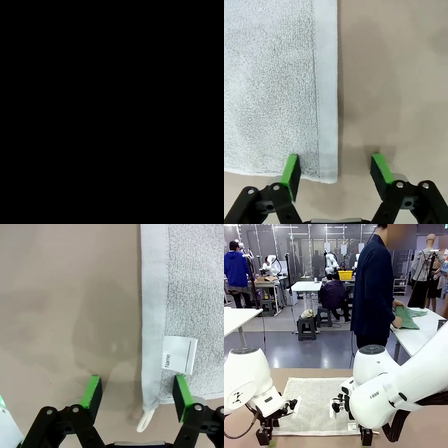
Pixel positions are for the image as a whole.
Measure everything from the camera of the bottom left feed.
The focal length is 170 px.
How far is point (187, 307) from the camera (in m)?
0.123
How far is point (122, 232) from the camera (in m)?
0.100
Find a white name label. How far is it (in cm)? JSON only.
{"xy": [179, 354], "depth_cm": 13.6}
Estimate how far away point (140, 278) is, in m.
0.114
